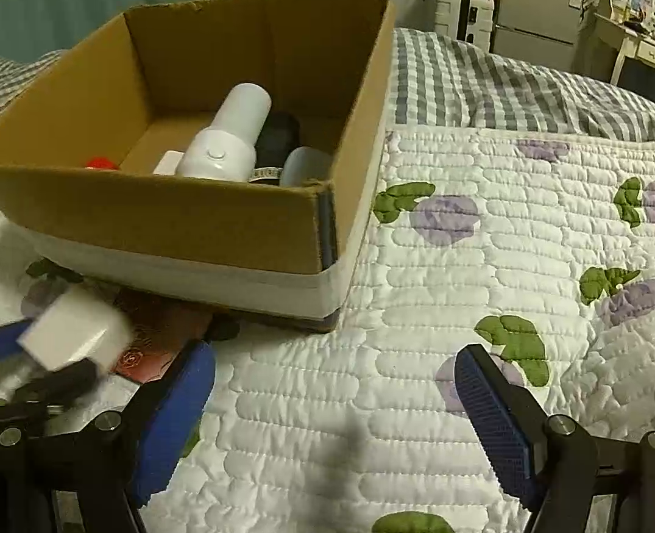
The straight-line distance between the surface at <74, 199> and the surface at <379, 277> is 6.4 inches.
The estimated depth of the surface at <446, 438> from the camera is 6.0 inches.
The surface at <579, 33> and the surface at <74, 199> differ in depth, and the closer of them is the surface at <74, 199>.
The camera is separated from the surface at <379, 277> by 8.4 inches.
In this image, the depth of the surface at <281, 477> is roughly 5.9 inches.
